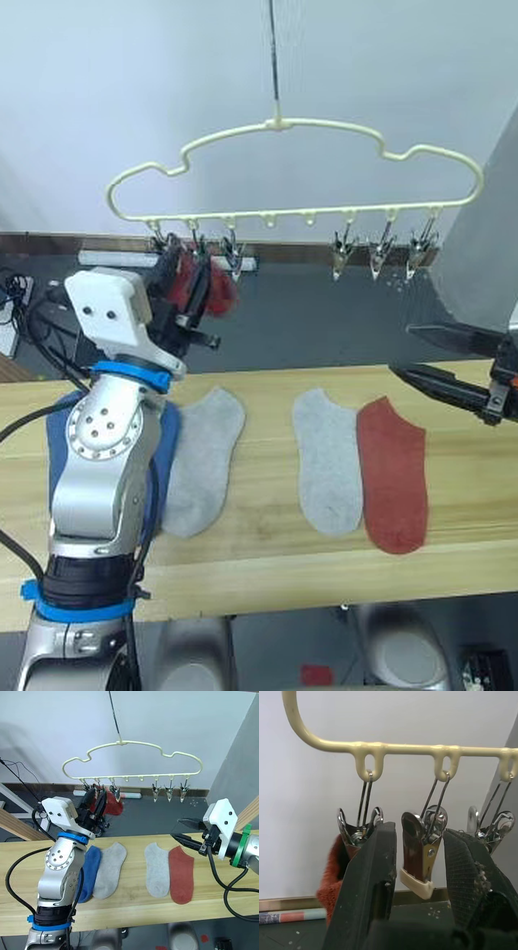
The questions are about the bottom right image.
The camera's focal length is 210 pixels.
Q1. Range to the spot at <276, 814>, in cm? A rough figure will do. Use a full sentence.
A1. From the viewpoint of this photo, the spot at <276, 814> is 61 cm away.

Q2. What's the 3D distance the spot at <276, 814> to the spot at <505, 902>, in cm? A rough figure will do. Use a full sentence.
A2. Measured in 3D, the distance from the spot at <276, 814> to the spot at <505, 902> is 66 cm.

Q3. The spot at <490, 904> is less than 3 cm from camera, true?
A3. nope

Q4. What's the distance to the spot at <483, 904> from the camera position, in cm? A rough figure will do. Use a full sentence.
A4. In camera coordinates, the spot at <483, 904> has a depth of 6 cm.

Q5. Compute the depth of the spot at <340, 819> in camera coordinates. I need it in cm. A rough figure will do. Use a full sentence.
A5. The spot at <340, 819> lies at roughly 15 cm from the camera.

Q6. Compared with the spot at <440, 699>, is the spot at <505, 902> closer to the camera?
A6. yep

Q7. From where this photo was taken, how far away is the spot at <508, 889>, in cm? A rough figure will do. Use a full sentence.
A7. The z-distance from the camera to the spot at <508, 889> is 6 cm.

Q8. What is the direct line distance between the spot at <483, 904> and the spot at <508, 889>, in cm? A rough figure will do. Use a full sentence.
A8. A straight line from the spot at <483, 904> to the spot at <508, 889> would be 1 cm long.

